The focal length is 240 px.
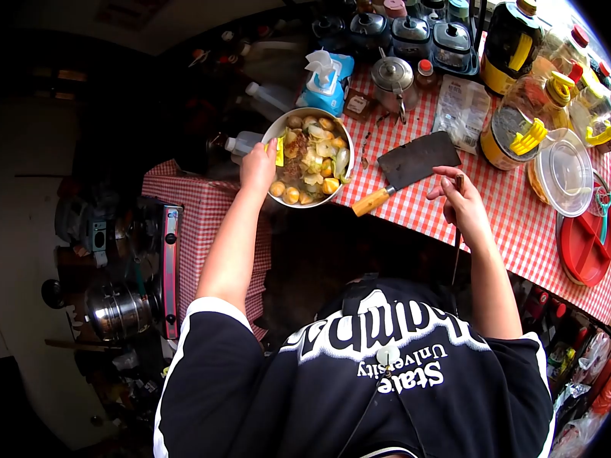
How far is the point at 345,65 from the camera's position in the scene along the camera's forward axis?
0.435 metres

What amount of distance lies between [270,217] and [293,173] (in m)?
0.884

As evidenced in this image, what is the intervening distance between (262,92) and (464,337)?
0.750 metres

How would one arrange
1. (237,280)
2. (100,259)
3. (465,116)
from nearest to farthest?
1. (237,280)
2. (465,116)
3. (100,259)

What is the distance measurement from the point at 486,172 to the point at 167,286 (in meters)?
1.213

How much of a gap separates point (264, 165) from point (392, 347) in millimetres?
356

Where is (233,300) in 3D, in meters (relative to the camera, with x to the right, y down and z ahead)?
(-0.106, 0.105, 0.323)

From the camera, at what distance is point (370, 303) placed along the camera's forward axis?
0.342 meters

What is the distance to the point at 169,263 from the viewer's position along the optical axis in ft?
2.963

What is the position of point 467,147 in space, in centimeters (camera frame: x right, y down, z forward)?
(34.2, -17.2, 38.6)

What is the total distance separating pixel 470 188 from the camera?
0.278 m

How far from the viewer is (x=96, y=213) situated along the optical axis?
227.7cm

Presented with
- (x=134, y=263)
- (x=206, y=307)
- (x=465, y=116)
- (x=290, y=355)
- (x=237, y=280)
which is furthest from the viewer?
(x=134, y=263)

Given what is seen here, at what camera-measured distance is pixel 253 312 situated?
131.9 cm

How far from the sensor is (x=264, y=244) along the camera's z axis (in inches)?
50.81

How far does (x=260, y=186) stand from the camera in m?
0.405

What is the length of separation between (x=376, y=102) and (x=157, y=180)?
3.572 ft

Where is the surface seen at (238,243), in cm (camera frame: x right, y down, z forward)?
(-10.4, 2.2, 35.4)

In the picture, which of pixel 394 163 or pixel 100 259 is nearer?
pixel 394 163

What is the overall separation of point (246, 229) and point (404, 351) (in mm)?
290

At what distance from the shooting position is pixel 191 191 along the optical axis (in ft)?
2.979

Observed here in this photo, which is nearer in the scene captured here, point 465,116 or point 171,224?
point 465,116

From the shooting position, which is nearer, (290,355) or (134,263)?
(290,355)
